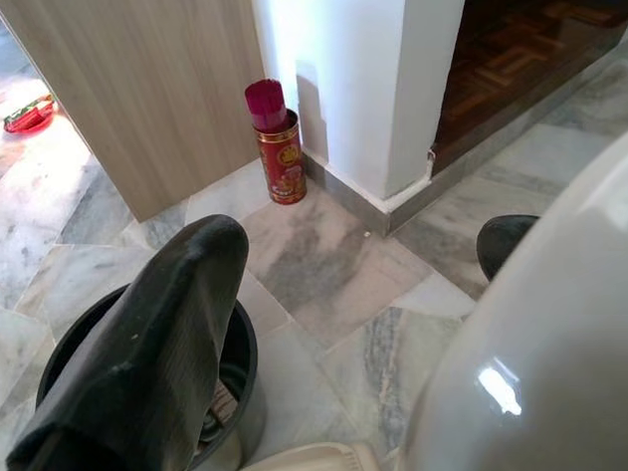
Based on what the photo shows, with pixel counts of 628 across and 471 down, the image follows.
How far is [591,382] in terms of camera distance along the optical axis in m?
0.062

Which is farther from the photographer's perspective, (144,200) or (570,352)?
(144,200)

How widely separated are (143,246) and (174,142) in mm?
281

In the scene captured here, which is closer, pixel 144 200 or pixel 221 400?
pixel 221 400

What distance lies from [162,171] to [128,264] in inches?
9.96

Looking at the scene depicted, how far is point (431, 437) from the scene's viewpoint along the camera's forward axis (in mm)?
75

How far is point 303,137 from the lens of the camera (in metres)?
1.074

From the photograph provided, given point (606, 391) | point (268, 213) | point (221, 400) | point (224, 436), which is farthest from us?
point (268, 213)

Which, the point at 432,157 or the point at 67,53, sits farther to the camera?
the point at 432,157

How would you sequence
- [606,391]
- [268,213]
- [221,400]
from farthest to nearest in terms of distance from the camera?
[268,213] → [221,400] → [606,391]

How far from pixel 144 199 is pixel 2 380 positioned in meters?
0.500

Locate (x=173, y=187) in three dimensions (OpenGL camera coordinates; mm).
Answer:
(-386, 131, -1102)

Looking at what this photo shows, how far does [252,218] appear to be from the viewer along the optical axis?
108.7 cm

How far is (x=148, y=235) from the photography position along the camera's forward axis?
107.2cm

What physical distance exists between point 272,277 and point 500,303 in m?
0.902

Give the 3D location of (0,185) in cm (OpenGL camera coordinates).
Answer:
(-96.8, 15.4, -123.4)

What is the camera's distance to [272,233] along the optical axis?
1049 millimetres

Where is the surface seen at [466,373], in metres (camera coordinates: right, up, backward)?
(0.028, -0.025, -0.074)

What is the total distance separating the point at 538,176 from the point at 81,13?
44.47 inches

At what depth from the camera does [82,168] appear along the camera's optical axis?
1.257m

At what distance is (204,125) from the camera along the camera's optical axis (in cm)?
104.2

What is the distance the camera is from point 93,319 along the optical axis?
593 millimetres

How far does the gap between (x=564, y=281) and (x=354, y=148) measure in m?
0.856
